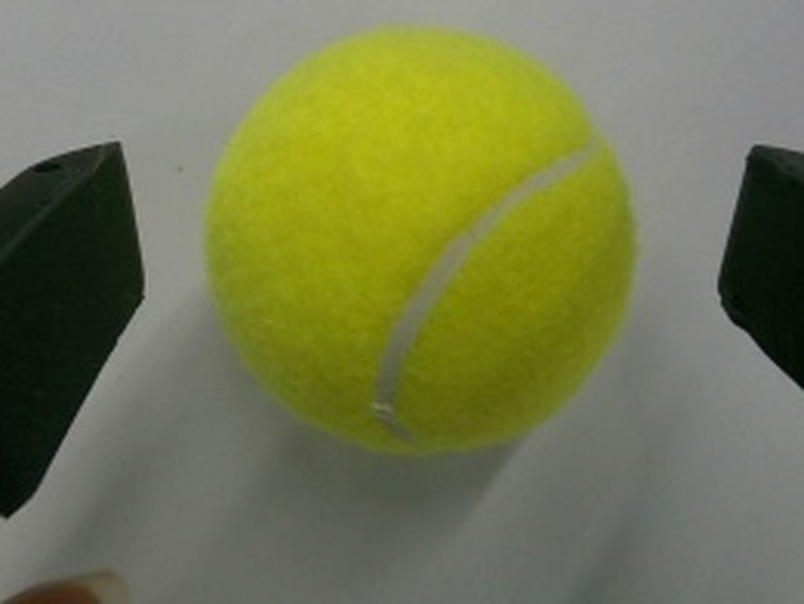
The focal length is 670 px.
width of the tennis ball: 5.9 centimeters
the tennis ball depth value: 7.8 centimeters
